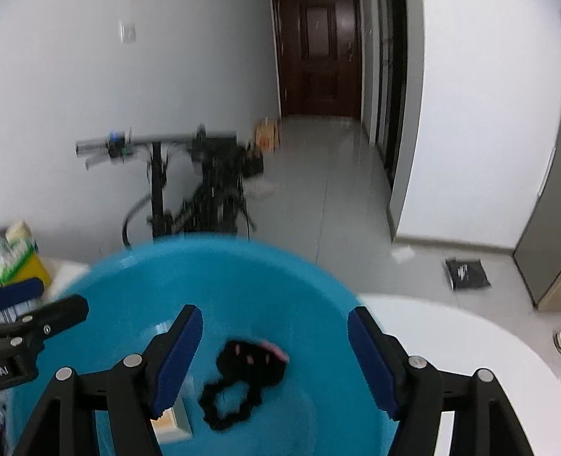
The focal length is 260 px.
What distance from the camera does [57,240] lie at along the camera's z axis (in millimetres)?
639

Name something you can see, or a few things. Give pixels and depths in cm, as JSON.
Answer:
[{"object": "scrunchie", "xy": [241, 382], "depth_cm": 22.4}, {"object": "desk", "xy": [484, 340], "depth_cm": 23.4}]

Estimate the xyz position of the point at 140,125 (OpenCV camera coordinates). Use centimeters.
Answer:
(-65.2, -49.0, 101.8)

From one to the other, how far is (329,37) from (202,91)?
2473 millimetres

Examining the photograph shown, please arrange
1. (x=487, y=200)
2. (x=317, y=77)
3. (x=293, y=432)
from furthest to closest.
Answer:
(x=317, y=77), (x=487, y=200), (x=293, y=432)

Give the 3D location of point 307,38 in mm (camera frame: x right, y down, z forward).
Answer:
(401, -2663, 2897)

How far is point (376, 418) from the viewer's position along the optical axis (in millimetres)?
122

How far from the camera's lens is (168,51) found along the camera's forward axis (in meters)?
1.072

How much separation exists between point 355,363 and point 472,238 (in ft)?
5.374

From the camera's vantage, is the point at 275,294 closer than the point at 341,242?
Yes

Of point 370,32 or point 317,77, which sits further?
point 317,77

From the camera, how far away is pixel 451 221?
129.1 centimetres

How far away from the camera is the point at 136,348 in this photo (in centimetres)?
24.8

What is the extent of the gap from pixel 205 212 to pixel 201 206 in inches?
3.16

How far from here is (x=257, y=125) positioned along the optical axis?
8.852ft

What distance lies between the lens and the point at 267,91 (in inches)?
115.57

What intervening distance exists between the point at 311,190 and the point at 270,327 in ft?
5.894

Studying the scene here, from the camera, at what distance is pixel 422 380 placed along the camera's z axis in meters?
0.059
